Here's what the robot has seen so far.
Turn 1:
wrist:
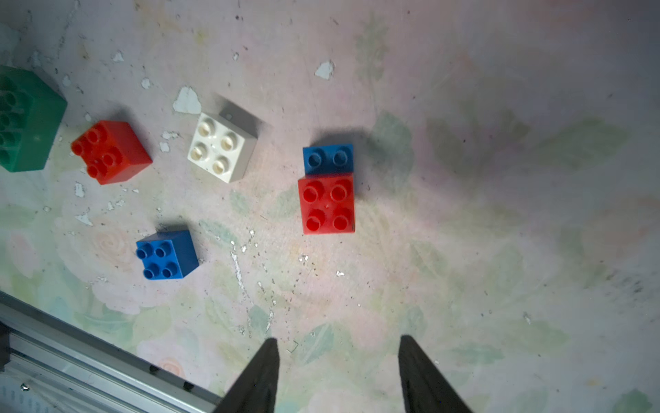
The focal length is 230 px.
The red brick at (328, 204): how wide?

3.2 centimeters.

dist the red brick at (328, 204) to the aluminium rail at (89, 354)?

32.3 centimeters.

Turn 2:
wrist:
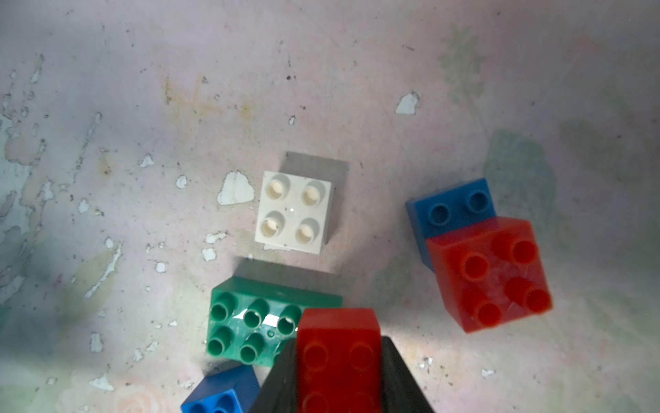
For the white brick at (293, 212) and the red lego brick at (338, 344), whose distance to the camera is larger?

The white brick.

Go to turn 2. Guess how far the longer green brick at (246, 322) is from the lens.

11.1 centimeters.

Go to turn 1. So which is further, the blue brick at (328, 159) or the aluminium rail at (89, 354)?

The aluminium rail.

